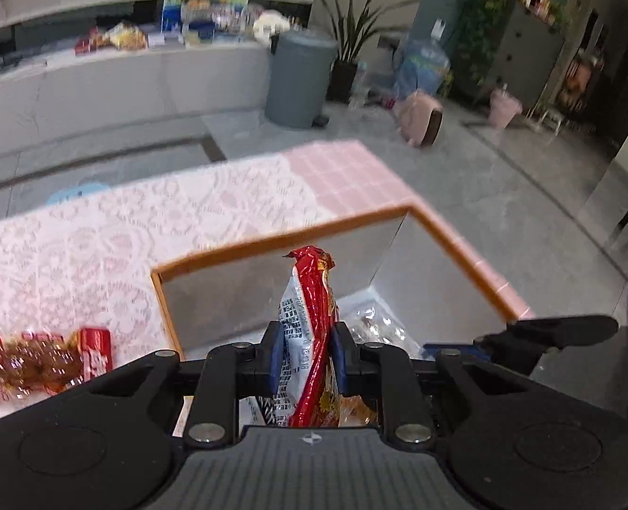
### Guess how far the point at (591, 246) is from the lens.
Somewhere near 135 centimetres.

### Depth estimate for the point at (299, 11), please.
Close to 140 centimetres.

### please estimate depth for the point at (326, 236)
I'd estimate 24 centimetres.

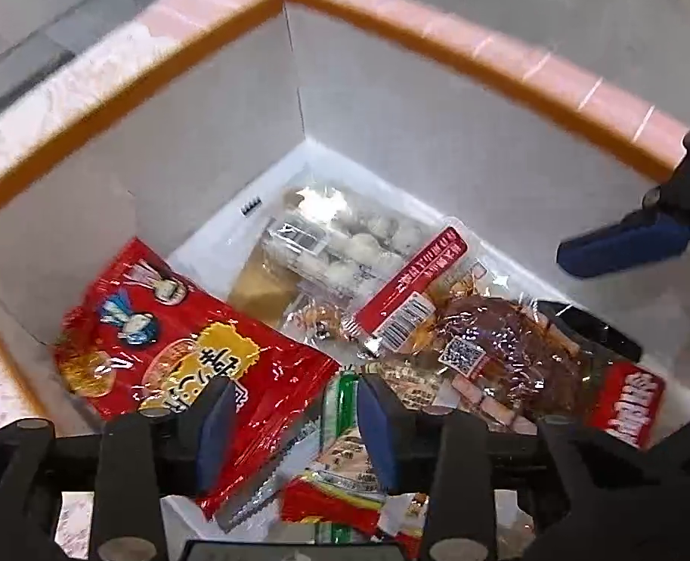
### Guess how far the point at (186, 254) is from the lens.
Somewhere near 28 centimetres.

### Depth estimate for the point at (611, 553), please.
Close to 6 centimetres.

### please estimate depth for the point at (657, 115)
I'd estimate 34 centimetres.

